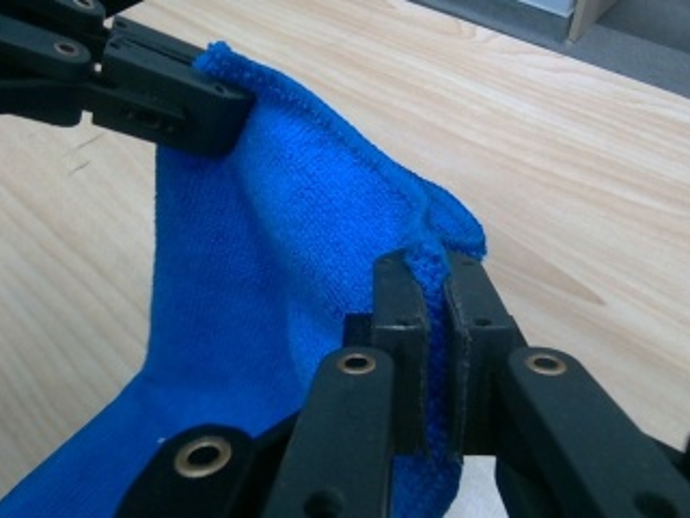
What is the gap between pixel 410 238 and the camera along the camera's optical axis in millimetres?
97

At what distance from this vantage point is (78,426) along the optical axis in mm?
225

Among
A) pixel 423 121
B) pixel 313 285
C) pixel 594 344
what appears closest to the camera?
pixel 313 285

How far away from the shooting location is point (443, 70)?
0.35 m

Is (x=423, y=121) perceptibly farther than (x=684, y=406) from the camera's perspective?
Yes

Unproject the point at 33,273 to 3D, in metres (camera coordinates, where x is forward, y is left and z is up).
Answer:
(0.284, 0.179, -0.008)

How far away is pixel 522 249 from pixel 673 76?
1313 mm

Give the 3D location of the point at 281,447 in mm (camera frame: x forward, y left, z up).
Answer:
(64, 8, -25)

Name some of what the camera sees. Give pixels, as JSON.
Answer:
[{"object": "cloth", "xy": [272, 270]}]

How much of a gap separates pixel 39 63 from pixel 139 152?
0.24 m

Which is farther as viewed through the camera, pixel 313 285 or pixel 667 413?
pixel 667 413

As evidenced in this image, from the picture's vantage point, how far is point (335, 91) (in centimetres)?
35.1

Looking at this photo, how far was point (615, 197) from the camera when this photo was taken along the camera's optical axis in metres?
0.26

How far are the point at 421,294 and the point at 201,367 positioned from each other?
0.13 meters

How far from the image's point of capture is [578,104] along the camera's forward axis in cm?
31.4

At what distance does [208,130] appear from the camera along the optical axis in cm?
14.1

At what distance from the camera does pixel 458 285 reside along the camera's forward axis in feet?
0.28

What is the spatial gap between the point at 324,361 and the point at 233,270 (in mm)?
104
